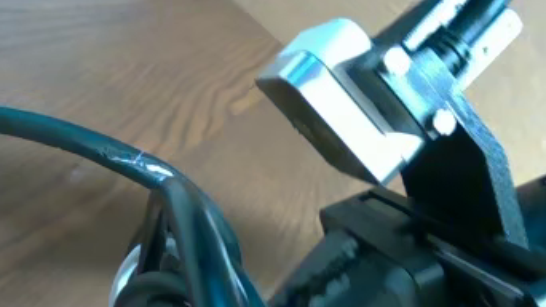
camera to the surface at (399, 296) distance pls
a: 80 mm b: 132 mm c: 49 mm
b
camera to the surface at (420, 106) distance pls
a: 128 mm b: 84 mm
a
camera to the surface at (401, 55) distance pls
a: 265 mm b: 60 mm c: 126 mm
c
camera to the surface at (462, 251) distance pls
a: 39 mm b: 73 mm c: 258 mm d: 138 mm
d
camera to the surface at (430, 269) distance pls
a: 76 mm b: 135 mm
b
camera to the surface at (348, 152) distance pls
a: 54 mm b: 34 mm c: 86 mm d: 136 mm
d
